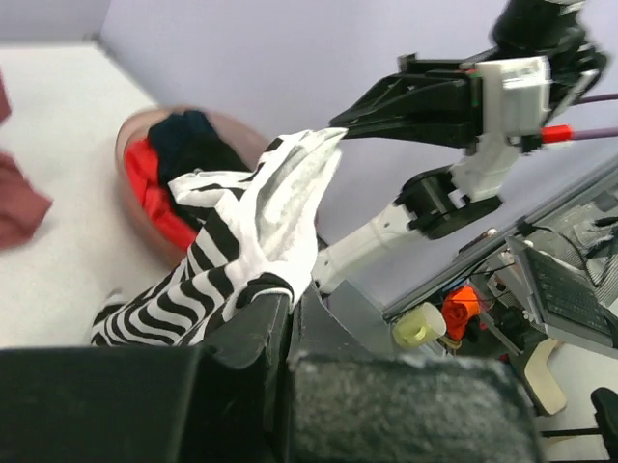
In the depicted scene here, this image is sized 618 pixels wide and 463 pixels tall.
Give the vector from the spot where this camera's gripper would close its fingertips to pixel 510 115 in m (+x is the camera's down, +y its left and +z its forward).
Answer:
(-0.102, -0.148, 0.115)

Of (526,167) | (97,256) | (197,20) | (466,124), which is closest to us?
(466,124)

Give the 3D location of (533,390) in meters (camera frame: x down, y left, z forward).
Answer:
(0.899, -1.318, 2.184)

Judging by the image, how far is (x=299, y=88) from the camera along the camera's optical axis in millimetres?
848

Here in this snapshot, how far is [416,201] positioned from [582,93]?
252 millimetres

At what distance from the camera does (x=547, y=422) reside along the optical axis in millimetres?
2325

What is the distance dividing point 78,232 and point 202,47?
529 millimetres

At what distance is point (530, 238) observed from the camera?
78.2 cm

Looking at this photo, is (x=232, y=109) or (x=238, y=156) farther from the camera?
(x=232, y=109)

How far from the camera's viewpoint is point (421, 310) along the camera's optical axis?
90.2 cm

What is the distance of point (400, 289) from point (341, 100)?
19.32 inches

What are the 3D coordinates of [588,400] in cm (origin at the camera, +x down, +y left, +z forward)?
(101.3, -172.8, 230.2)

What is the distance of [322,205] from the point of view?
0.965 meters

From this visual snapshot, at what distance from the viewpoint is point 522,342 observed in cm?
145.2

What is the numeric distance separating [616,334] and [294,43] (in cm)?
85.3

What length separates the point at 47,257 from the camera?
1.801 ft

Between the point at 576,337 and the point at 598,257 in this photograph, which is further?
the point at 598,257

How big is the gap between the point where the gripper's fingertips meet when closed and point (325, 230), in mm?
843

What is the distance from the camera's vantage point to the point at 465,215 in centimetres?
55.4

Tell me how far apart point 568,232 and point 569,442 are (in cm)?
206.2

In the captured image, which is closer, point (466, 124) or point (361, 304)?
point (466, 124)

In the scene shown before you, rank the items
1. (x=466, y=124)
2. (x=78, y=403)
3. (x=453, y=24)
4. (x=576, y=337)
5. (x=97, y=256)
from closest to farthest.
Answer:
(x=78, y=403), (x=466, y=124), (x=97, y=256), (x=576, y=337), (x=453, y=24)

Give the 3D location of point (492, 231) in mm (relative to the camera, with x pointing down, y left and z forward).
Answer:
(-11, -407, 826)

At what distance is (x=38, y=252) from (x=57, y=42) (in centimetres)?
58.8

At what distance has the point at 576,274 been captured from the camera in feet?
2.436

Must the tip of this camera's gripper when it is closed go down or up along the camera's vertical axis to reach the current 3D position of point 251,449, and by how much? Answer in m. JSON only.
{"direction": "down", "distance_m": 0.021}

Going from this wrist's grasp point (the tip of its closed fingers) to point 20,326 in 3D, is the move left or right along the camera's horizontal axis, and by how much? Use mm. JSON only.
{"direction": "left", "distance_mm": 360}
